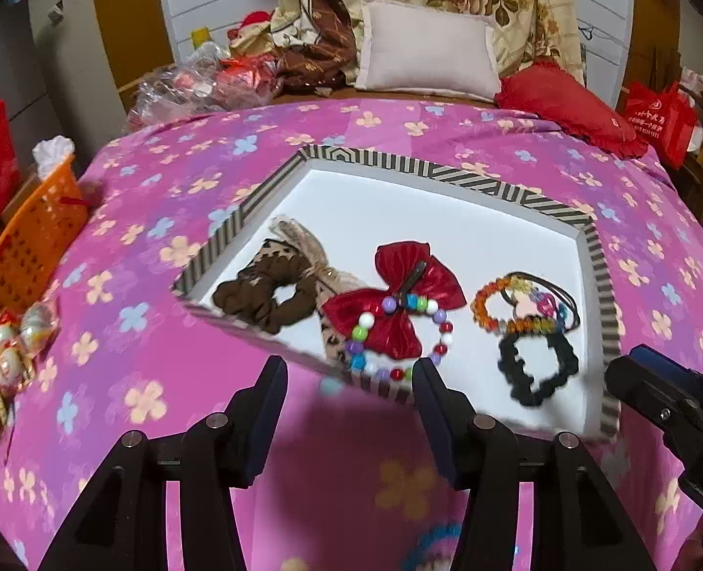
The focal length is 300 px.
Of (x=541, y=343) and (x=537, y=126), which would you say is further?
(x=537, y=126)

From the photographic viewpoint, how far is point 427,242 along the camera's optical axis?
260 mm

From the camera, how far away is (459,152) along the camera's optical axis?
0.37 metres

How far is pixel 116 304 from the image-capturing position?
237mm

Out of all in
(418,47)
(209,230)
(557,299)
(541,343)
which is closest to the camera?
(541,343)

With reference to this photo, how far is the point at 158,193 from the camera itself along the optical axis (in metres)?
0.36

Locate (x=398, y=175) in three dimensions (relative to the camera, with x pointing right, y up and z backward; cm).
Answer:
(5.0, 11.8, -30.5)

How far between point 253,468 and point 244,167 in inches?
15.32

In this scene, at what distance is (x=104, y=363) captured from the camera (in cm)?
19.8

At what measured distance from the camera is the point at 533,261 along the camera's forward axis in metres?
0.24

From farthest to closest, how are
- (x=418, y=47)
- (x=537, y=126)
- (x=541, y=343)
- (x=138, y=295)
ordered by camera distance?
(x=418, y=47), (x=537, y=126), (x=138, y=295), (x=541, y=343)

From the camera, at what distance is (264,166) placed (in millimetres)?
368

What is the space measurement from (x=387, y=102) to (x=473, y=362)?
497 mm

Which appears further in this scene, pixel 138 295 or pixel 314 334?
pixel 138 295

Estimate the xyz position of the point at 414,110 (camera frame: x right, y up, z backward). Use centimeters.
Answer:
(11.0, 30.6, -45.5)

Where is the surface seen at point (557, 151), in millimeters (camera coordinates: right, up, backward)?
(362, 239, -399)

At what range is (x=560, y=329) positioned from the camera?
182 millimetres

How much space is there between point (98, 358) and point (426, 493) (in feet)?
0.96

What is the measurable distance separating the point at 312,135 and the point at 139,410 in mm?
425

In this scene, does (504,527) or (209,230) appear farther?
(209,230)

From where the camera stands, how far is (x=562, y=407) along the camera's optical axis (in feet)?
0.53

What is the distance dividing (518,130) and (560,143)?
107mm

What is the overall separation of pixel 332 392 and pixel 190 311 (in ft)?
0.43
